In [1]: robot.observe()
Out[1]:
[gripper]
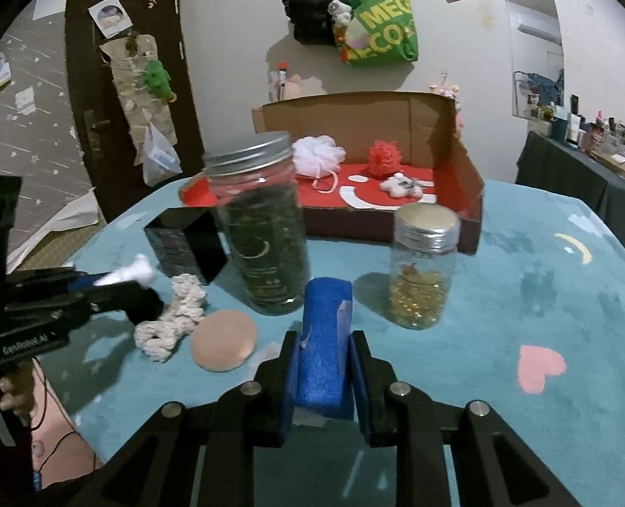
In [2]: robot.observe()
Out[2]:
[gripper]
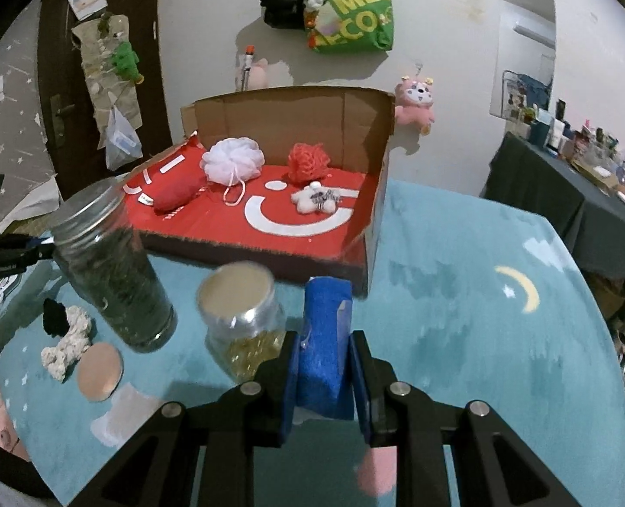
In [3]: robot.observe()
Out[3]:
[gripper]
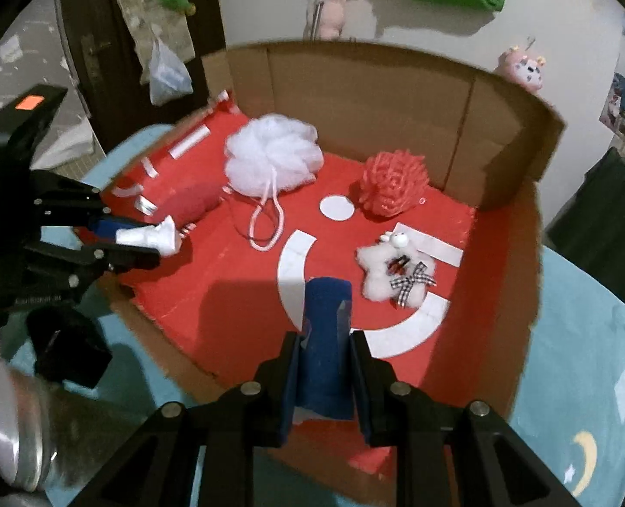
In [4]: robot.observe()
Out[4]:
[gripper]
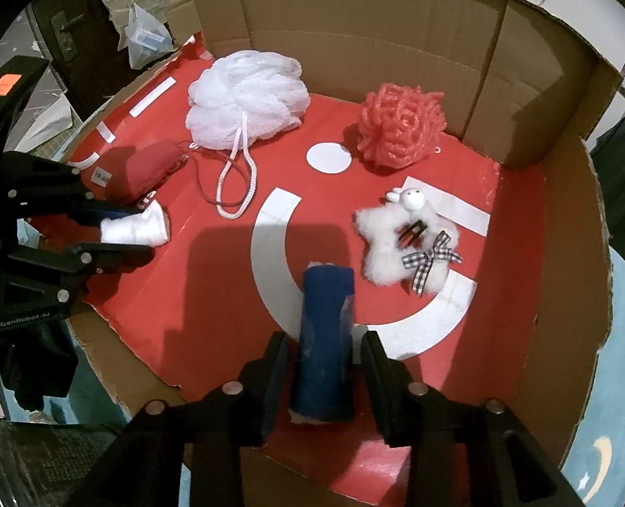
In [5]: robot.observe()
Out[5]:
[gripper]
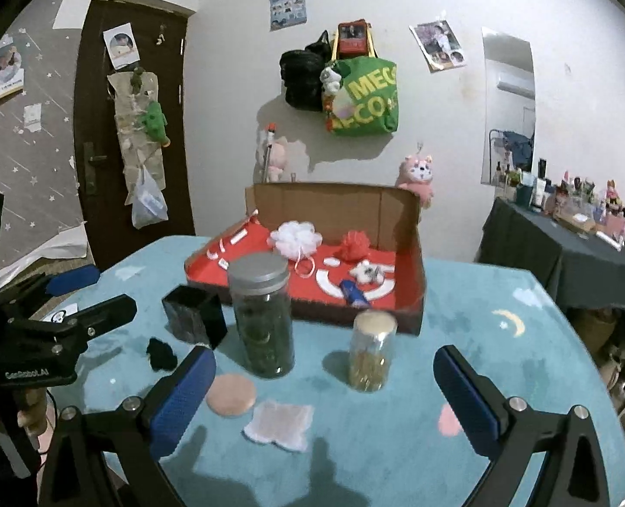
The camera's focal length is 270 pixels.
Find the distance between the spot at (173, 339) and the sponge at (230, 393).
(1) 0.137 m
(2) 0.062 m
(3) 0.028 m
1
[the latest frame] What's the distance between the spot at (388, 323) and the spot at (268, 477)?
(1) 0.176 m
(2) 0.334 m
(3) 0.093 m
1
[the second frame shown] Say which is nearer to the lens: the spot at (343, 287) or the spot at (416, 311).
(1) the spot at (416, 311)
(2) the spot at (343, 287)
2
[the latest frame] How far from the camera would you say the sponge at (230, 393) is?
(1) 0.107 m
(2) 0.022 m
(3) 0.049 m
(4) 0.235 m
4
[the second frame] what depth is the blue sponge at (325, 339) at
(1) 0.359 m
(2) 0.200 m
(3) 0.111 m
3
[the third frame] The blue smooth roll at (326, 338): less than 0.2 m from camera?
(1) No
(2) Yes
2
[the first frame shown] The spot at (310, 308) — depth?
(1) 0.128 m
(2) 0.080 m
1
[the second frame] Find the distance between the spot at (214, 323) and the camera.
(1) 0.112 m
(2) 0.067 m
1
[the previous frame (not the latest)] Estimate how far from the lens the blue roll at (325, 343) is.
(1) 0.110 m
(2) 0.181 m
1
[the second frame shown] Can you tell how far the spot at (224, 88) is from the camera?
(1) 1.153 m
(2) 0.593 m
1
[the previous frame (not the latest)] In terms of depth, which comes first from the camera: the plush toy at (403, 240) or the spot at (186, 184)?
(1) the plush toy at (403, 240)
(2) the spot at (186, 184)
1
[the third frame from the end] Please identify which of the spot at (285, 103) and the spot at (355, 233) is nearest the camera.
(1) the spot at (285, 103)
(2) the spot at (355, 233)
2
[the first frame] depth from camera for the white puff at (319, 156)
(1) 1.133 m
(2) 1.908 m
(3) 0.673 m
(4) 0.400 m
4
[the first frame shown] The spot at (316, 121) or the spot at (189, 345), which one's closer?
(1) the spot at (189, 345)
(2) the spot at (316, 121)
1
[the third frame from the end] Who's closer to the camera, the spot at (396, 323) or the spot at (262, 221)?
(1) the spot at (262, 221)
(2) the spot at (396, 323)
2
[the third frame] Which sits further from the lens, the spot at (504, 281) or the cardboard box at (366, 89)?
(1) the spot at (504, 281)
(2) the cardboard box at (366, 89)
2
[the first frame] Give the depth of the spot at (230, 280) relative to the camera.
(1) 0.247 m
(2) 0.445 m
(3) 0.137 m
1
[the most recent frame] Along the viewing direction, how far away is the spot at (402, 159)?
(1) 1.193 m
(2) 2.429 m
1
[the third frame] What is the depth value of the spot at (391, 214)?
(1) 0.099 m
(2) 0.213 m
2
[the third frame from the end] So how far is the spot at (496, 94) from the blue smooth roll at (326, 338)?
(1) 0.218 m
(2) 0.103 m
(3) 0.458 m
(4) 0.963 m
1
